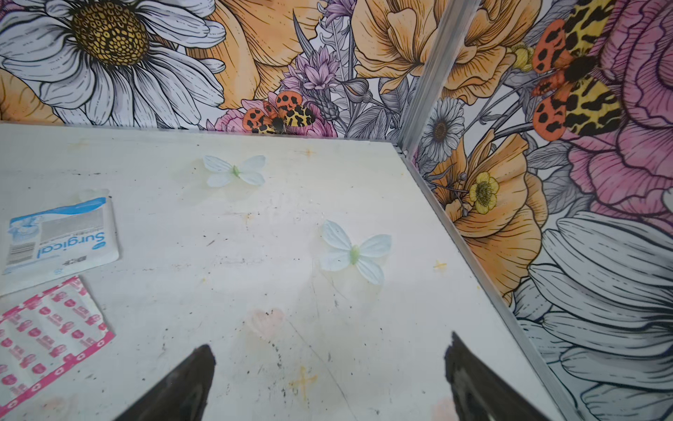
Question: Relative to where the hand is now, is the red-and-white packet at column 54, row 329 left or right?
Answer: Left, no doubt.

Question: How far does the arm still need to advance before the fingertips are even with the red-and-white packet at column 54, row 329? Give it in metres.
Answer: Roughly 0.090 metres ahead of the tips.

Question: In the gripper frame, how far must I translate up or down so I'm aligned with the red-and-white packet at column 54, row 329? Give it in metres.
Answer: It's 0.090 metres down in the gripper's frame.

